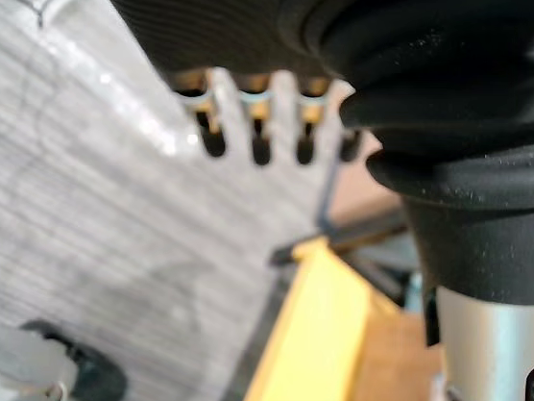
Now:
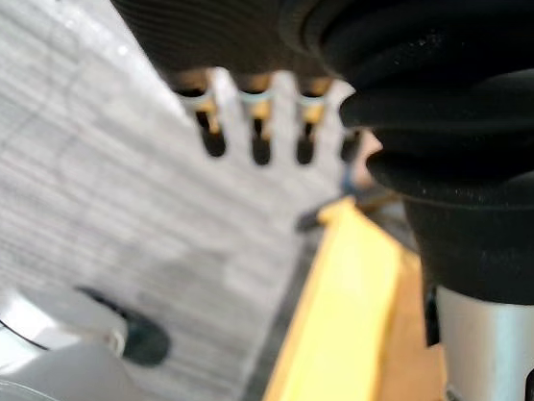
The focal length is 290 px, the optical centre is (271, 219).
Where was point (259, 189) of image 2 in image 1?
[235, 222]
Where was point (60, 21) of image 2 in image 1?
[43, 46]
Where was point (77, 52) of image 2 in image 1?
[56, 77]
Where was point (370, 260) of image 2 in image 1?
[339, 301]
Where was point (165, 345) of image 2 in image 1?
[122, 386]
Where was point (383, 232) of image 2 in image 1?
[353, 273]
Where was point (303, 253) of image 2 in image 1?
[276, 288]
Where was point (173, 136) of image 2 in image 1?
[150, 165]
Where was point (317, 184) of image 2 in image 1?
[293, 218]
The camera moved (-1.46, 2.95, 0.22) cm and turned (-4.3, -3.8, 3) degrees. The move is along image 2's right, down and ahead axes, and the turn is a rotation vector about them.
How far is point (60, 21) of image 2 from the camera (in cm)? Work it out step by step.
In image 1: (43, 46)
Lens distortion: small
With the camera's turn undone = (43, 46) rotated by (4.3, 3.8, -3) degrees = (54, 37)
Parallax in y = 37 - 21 = 16 px
Pixels from centre = 37 - 219 = -182 px
Depth = (focal length * move down - pixels from centre * move ahead) / parallax = (290 * 2.95 - (-182) * 0.22) / 16 = (855.5 - (-40.04)) / 16 = 895.54 / 16 = 56.0 cm
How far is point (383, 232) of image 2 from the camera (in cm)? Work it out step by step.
In image 1: (353, 273)
Lens distortion: small
With the camera's turn undone = (353, 273) rotated by (4.3, 3.8, -3) degrees = (375, 247)
Parallax in y = 247 - 232 = 15 px
Pixels from centre = 247 - 219 = 28 px
Depth = (focal length * move down - pixels from centre * move ahead) / parallax = (290 * 2.95 - 28 * 0.22) / 15 = (855.5 - 6.16) / 15 = 849.34 / 15 = 56.6 cm
